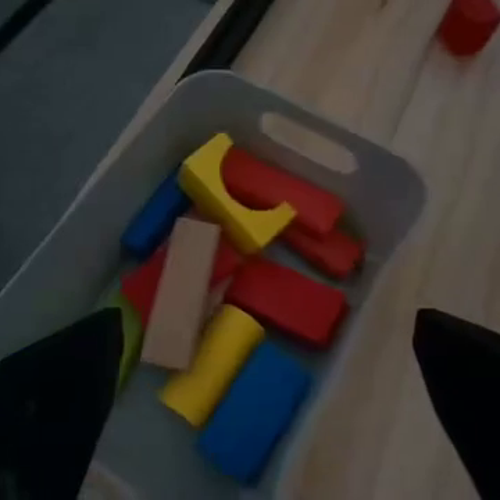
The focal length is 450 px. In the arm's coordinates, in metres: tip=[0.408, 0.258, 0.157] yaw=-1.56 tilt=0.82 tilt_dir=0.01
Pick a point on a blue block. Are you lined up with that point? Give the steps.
Blue block: at (253, 415)
Going straight down, the gripper lands at: (253, 406)
Error right in the picture ≈ -0.001 m
Error up in the picture ≈ -0.005 m
Picture right, in the arm's axes = (cos(yaw), sin(yaw)) = (cos(-1.56), sin(-1.56)) = (0.011, -1.000)
Picture up, in the arm's axes = (-sin(yaw), cos(yaw)) = (1.000, 0.011)
Move = error right × picture right + error up × picture up = -0.001 × (0.011, -1.000) + (-0.005) × (1.000, 0.011) = (-0.005, 0.001) m
Target = tip + move = (0.408, 0.258) + (-0.005, 0.001) = (0.403, 0.259) m
Length of the move = √((-0.005)² + 0.001²) = 0.005 m
Lined up (within 0.02 m)? 0.005 < 0.02, so yes
